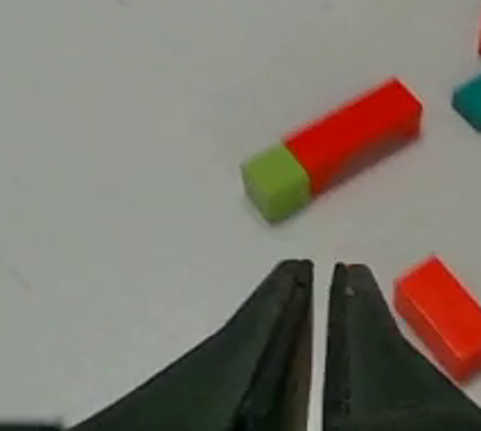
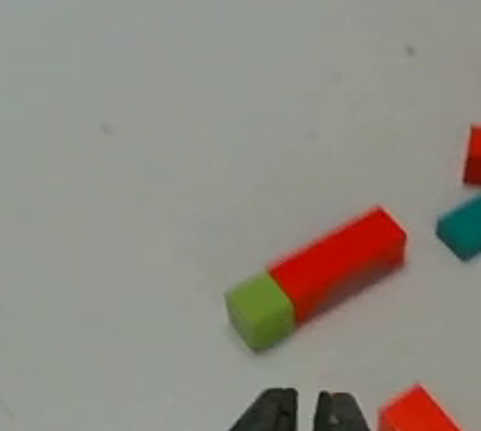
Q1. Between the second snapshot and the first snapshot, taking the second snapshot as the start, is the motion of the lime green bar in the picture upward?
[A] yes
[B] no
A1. [A]

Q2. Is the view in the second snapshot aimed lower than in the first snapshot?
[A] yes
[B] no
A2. [B]

